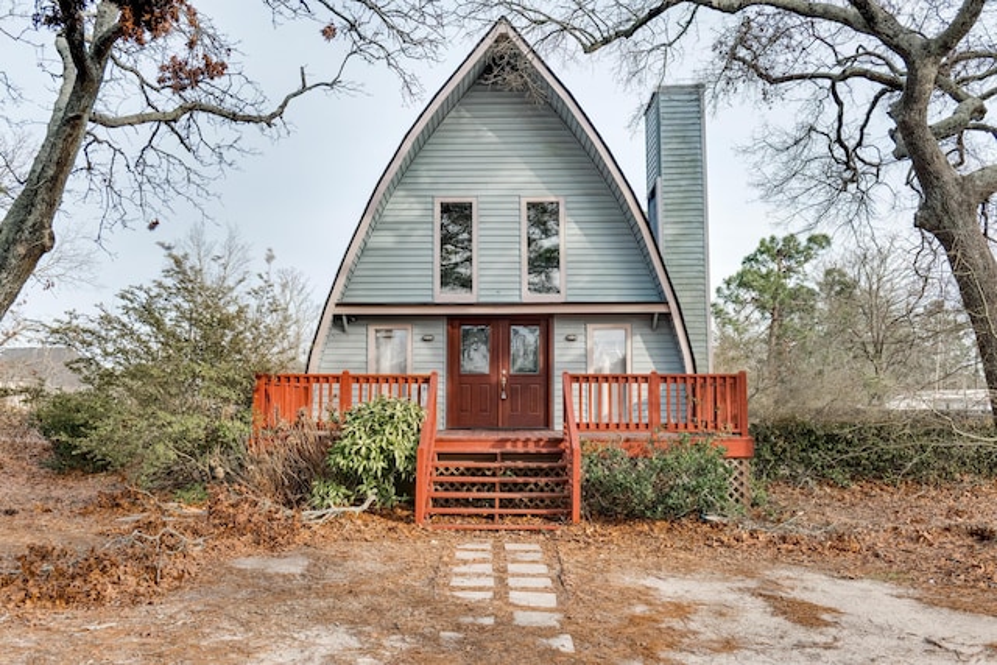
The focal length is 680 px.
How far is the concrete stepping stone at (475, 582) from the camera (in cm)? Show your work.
Endpoints: (450, 581), (494, 581)
True size ≈ 38.8 cm
Size in pixels = 494 - 450 = 44 px
Depth = focal length × true size / size in pixels = 680 × 38.8 / 44 = 599.6 cm
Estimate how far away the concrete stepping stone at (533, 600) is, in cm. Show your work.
Endpoints: (509, 598), (557, 600)
True size ≈ 38.4 cm
Size in pixels = √((557 - 509)² + (600 - 598)²) = 48 px
Depth = focal length × true size / size in pixels = 680 × 38.4 / 48 = 544.0 cm
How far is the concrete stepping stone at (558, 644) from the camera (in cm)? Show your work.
Endpoints: (542, 641), (573, 642)
True size ≈ 20.2 cm
Size in pixels = √((573 - 542)² + (642 - 641)²) = 31 px
Depth = focal length × true size / size in pixels = 680 × 20.2 / 31 = 443.1 cm
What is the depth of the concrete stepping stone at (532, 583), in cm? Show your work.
Endpoints: (507, 582), (552, 583)
True size ≈ 39.0 cm
Size in pixels = √((552 - 507)² + (583 - 582)²) = 45 px
Depth = focal length × true size / size in pixels = 680 × 39.0 / 45 = 589.3 cm
